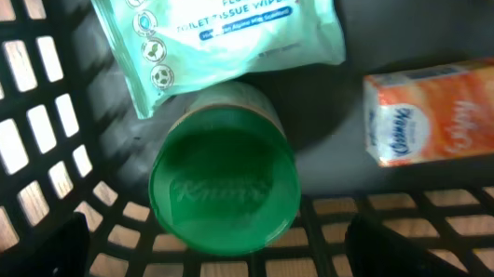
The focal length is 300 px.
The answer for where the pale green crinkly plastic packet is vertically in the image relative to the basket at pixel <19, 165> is up.
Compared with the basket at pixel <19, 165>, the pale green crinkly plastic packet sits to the right in the photo.
